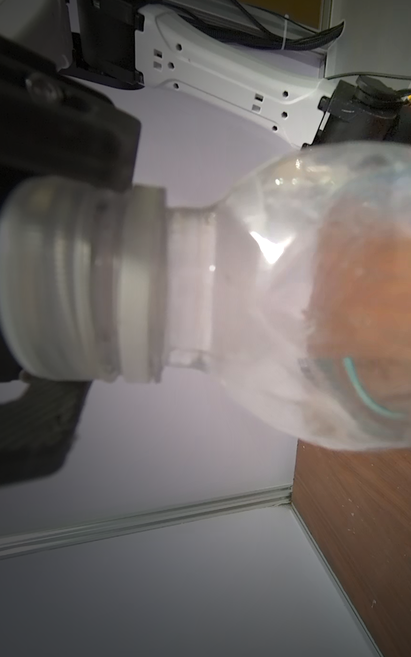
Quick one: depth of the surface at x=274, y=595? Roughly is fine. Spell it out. fifty-eight centimetres
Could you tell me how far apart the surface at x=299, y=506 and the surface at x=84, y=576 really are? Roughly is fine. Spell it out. forty-three centimetres
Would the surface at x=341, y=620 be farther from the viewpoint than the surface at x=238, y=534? no
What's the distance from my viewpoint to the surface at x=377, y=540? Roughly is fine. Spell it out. forty-seven centimetres
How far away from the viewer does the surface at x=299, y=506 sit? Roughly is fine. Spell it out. seventy-four centimetres
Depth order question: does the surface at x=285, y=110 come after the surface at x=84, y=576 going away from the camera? no
